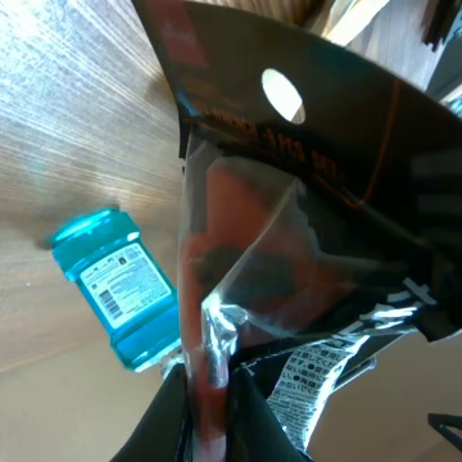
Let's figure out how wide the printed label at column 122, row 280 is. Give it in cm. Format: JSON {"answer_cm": 5.8}
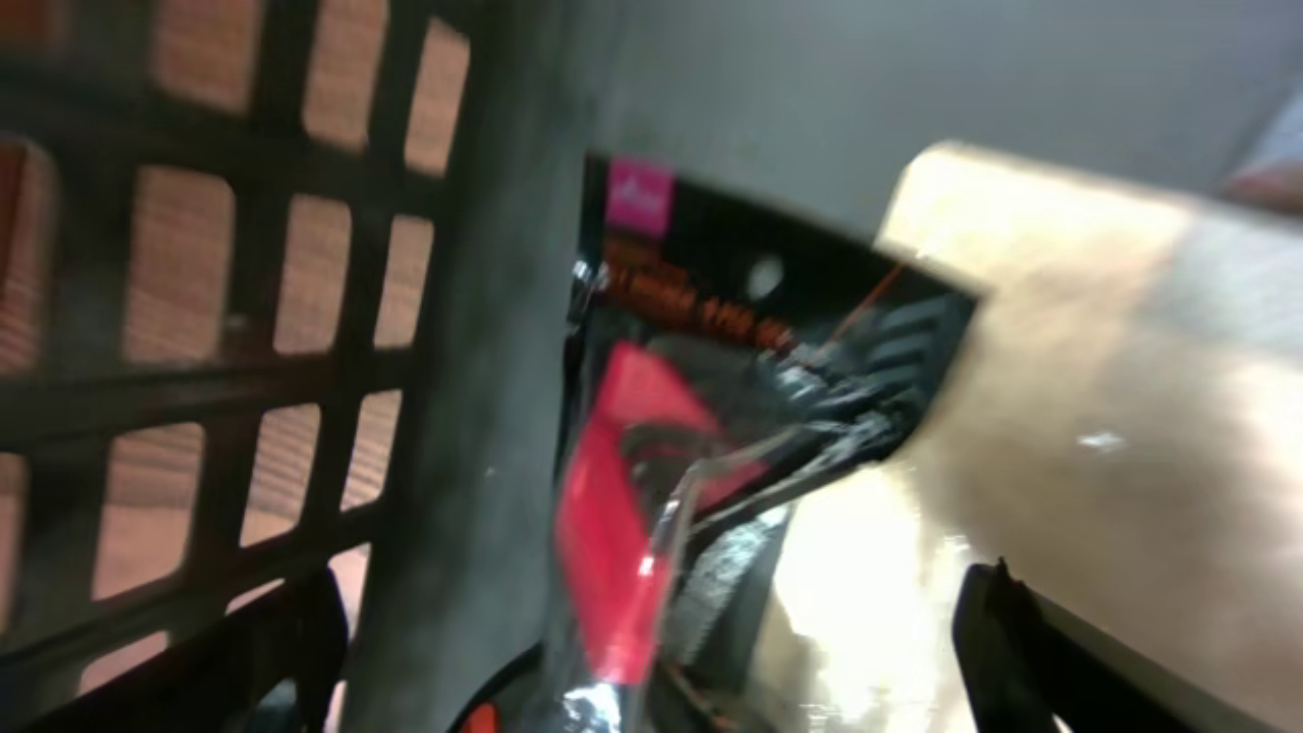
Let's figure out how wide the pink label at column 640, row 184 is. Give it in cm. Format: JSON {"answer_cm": 1.3}
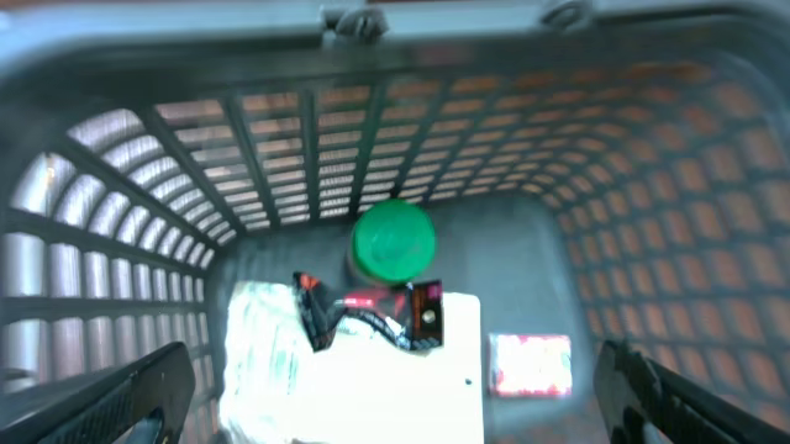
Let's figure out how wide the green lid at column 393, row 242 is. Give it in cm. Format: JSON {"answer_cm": 6.6}
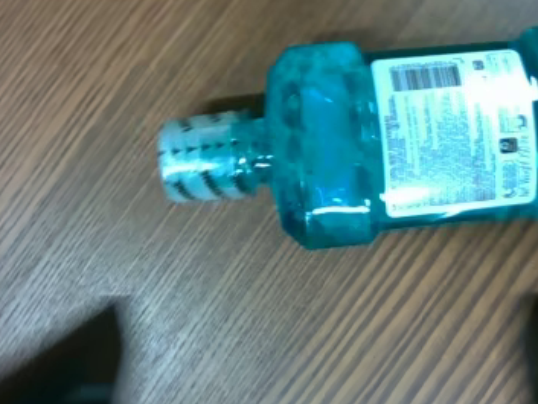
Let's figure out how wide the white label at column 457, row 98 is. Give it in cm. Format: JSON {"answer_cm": 5.4}
